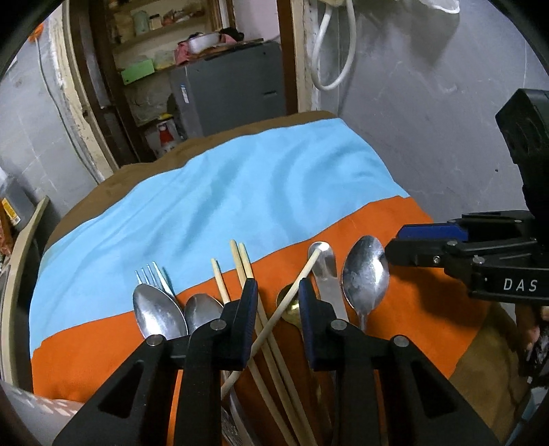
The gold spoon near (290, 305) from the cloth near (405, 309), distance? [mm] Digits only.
82

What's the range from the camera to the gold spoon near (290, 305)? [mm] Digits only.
128

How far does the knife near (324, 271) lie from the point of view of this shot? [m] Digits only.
0.144

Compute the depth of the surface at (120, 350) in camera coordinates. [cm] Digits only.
10.4

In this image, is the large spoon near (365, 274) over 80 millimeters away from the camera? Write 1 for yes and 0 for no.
1

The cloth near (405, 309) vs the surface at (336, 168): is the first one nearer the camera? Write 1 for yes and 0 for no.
1

